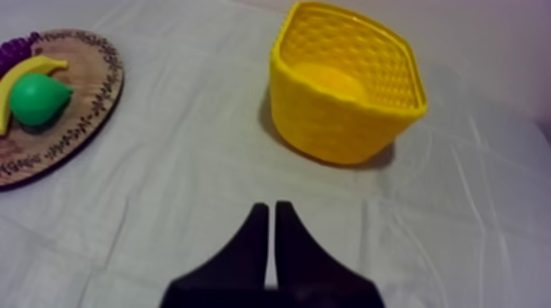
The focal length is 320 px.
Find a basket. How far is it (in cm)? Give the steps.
Position in the image: (344, 131)
Edge pixels: (269, 56), (416, 121)
Size in the image = sqrt((416 - 269)^2 + (121 - 56)^2) = 161 px
True size ≈ 16.4 cm
Distance = focal length * true size / size in the image = 320 * 16.4 / 161 = 32.6 cm
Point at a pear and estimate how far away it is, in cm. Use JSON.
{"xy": [34, 97], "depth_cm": 27.1}
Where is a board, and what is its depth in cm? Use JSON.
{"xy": [90, 98], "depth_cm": 33.8}
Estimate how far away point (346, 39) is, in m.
0.46
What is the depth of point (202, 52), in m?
0.45
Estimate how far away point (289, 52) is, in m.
0.45
